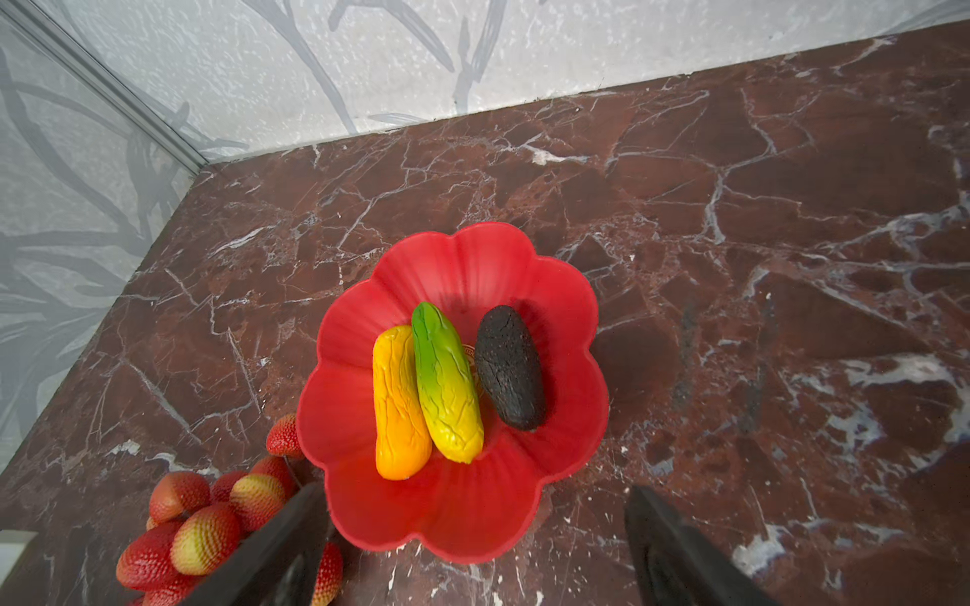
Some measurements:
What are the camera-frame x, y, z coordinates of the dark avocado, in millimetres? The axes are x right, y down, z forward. (25, 37, 255)
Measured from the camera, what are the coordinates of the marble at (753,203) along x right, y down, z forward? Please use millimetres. (249, -84, 303)
